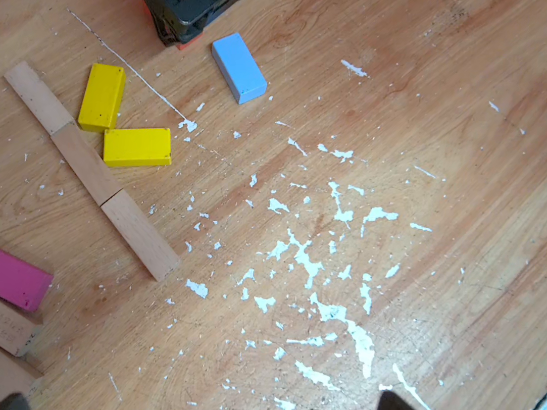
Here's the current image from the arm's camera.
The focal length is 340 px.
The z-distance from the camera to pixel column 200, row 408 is 24.4 cm.
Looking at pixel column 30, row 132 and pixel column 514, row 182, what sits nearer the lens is pixel column 30, row 132.
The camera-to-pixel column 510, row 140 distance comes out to 38.3 cm.
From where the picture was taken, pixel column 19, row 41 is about 29.3 cm away.
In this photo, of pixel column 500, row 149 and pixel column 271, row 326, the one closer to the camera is pixel column 271, row 326.
